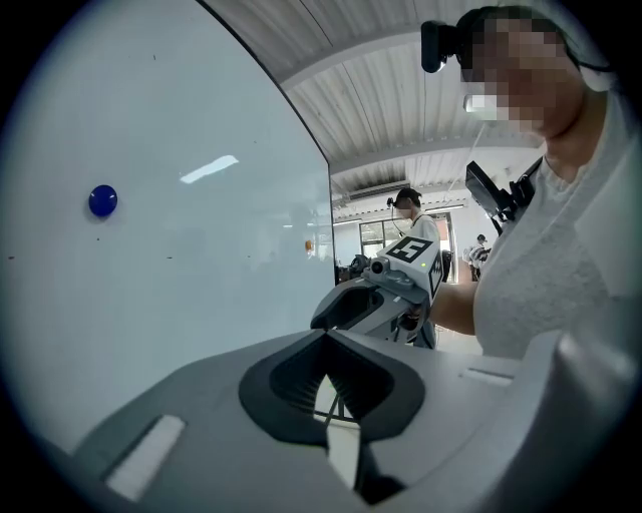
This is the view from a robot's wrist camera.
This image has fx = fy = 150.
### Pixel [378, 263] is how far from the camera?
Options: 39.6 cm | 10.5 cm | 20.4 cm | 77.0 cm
20.4 cm

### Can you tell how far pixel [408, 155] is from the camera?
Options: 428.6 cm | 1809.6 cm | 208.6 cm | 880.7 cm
208.6 cm

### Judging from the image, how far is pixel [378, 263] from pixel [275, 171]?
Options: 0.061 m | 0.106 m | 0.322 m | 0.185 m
0.322 m

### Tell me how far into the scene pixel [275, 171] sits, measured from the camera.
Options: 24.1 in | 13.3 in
13.3 in

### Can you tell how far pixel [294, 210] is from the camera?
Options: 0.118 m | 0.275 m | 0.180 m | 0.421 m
0.421 m

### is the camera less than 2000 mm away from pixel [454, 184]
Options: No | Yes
No

